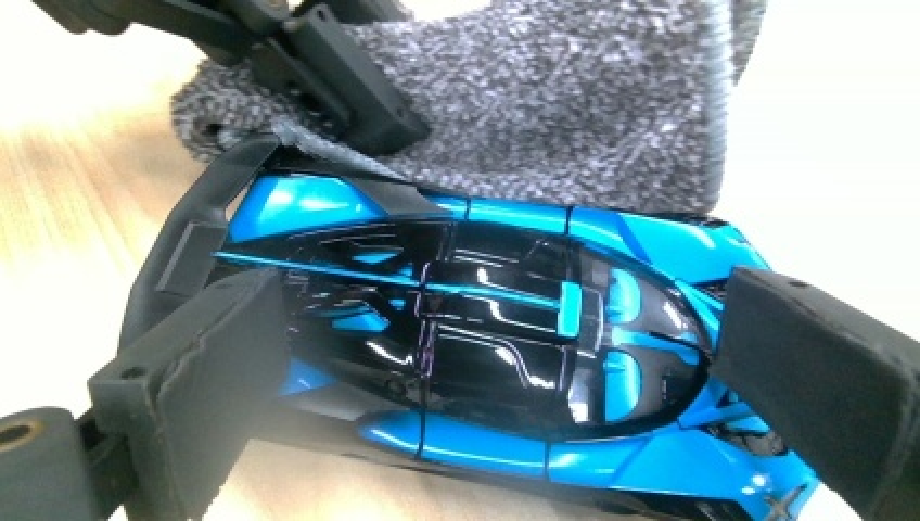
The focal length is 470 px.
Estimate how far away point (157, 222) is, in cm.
14.5
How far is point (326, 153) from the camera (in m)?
0.117
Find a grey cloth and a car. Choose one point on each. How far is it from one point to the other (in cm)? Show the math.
Grey cloth: pixel (567, 92), depth ≈ 10.5 cm
Car: pixel (502, 322), depth ≈ 9.1 cm
Difference in the image plane ≈ 5.2 cm
Depth difference = 10.5 - 9.1 = 1.4 cm
Straight-line distance = √(difference in the image plane² + depth difference²) = √(5.2² + 1.4²) = 5.4 cm
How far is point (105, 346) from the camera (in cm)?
12.7
